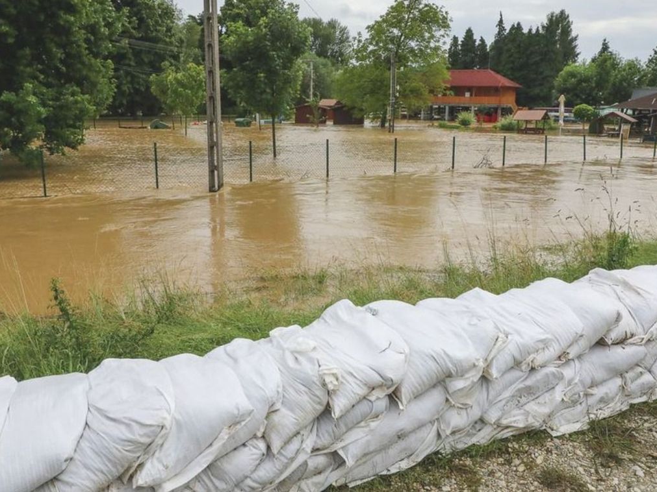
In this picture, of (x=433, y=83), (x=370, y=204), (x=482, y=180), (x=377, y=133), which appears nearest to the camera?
(x=370, y=204)

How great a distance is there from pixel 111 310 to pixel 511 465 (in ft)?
11.3

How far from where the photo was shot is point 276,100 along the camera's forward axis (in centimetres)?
2402

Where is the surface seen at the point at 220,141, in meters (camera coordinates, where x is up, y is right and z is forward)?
(2.52, -2.60, 15.04)

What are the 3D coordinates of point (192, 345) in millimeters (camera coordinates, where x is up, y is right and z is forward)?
(-684, -931, 4282)

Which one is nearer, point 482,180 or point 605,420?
point 605,420

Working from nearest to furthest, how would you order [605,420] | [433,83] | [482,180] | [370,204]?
1. [605,420]
2. [370,204]
3. [482,180]
4. [433,83]

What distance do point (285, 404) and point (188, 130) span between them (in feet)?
142

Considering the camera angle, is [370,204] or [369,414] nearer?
[369,414]

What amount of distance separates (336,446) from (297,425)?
0.28 meters

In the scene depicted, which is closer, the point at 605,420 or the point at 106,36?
the point at 605,420

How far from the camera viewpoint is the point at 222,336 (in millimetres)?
4457

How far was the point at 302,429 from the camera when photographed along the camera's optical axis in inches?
115

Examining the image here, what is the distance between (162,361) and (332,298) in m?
3.22

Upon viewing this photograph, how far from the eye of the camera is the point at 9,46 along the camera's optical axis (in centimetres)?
1665

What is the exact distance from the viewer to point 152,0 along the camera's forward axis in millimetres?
51963

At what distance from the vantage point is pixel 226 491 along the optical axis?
278 centimetres

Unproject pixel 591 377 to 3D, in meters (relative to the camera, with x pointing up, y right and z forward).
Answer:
(-0.80, 1.60, 3.74)

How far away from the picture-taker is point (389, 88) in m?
51.8

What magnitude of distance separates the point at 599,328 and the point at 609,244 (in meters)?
2.94

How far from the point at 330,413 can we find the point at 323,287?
3738mm

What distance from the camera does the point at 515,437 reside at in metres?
3.61

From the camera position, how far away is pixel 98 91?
19.5 metres
